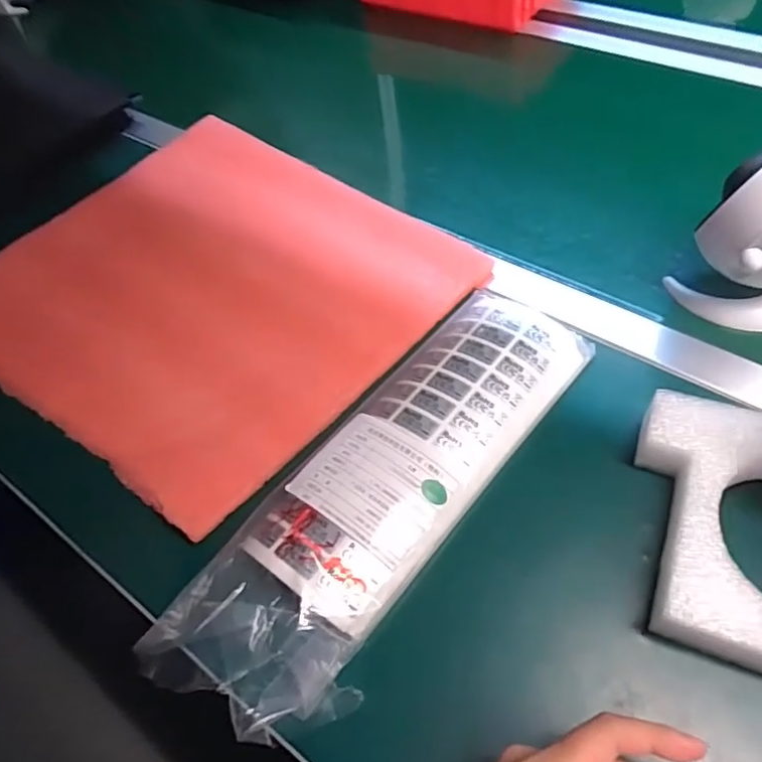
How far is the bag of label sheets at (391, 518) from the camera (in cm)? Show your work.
Opposite edges: (581, 336), (233, 725)
Real span ≈ 35.2 cm
Span in pixels = √((581 − 233)² + (725 − 336)²) = 522 px
Focal length ≈ 560 px
Depth = focal length × real span ÷ span in pixels = 560 × 35.2 ÷ 522 = 37.8 cm
